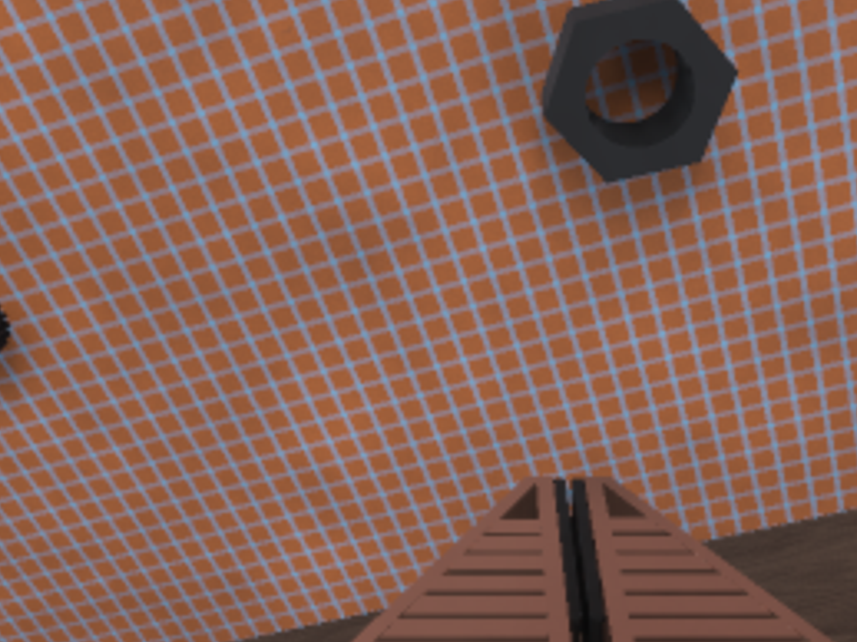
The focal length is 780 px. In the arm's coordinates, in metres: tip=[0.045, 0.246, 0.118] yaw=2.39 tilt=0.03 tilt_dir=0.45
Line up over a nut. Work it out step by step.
Nut: at (656, 130)
Spot straight below the gripper: (538, 216)
Gap right in the image ≈ 0.028 m
Gap up in the image ≈ 0.027 m
Image right, in the arm's axes = (cos(yaw), sin(yaw)) = (cos(2.39), sin(2.39)) = (-0.731, 0.683)
Image up, in the arm's axes = (-sin(yaw), cos(yaw)) = (-0.683, -0.731)
Move = gap right × image right + gap up × image up = 0.028 × (-0.731, 0.683) + 0.027 × (-0.683, -0.731) = (-0.039, -0.001) m
Target = tip + move = (0.045, 0.246) + (-0.039, -0.001) = (0.006, 0.245) m
Length of the move = √((-0.039)² + (-0.001)²) = 0.039 m
Lined up already (within 0.02 m)? 0.039 ≥ 0.02, so no
